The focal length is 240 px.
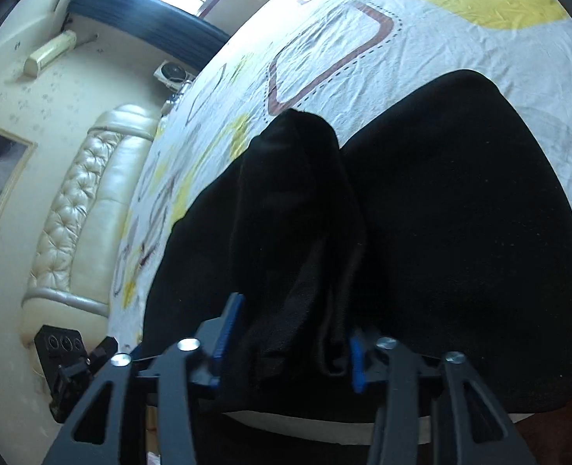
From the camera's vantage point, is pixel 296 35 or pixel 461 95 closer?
pixel 461 95

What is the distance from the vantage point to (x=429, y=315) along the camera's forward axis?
0.290 ft

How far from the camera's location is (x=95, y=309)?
0.82 metres

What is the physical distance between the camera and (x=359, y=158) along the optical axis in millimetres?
133

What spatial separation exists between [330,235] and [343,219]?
11 mm

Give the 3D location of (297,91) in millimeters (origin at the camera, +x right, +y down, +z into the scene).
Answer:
(13, -167, 249)

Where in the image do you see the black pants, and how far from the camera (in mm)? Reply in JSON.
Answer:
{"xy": [441, 219], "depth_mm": 96}

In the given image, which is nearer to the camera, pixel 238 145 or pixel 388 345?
pixel 388 345

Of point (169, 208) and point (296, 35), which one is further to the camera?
point (169, 208)

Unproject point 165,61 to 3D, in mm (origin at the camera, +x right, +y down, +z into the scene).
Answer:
(-1351, -1927, 1926)

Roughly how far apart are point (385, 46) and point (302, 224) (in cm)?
20.1

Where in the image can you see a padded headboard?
[75, 219]

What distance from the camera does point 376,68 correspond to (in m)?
0.17

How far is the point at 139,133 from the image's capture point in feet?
4.48

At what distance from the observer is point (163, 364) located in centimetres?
6.2

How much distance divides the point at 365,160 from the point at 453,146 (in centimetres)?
5.4

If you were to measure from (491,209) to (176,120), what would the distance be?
4.055ft

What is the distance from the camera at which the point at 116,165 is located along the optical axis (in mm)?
1196

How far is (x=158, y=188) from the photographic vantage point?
68.1cm
